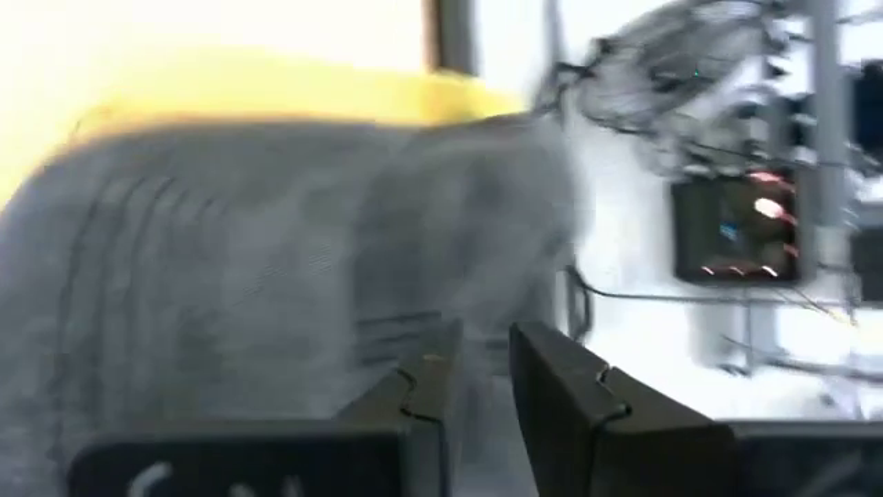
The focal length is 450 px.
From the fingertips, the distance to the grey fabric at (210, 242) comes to 8.8 cm.
